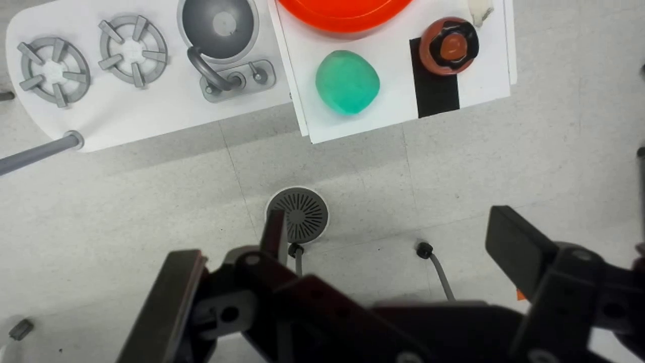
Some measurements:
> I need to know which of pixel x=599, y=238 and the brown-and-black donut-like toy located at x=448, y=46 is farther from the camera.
pixel x=599, y=238
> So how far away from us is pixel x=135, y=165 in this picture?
1.27 m
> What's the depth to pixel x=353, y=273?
1.44 m
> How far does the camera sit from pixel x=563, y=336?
0.08 m
